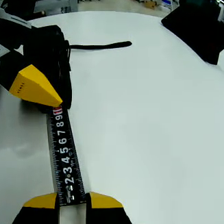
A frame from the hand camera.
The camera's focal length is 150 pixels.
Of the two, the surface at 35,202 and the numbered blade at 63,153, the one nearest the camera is the surface at 35,202.
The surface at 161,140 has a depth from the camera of 6.4 in.
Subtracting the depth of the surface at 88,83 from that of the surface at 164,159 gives -2.1 in.
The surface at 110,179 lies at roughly 5.1 in from the camera.
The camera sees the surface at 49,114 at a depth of 6.0 in.
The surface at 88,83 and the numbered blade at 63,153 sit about 4.5 in from each other.
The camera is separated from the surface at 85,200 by 3.8 in.
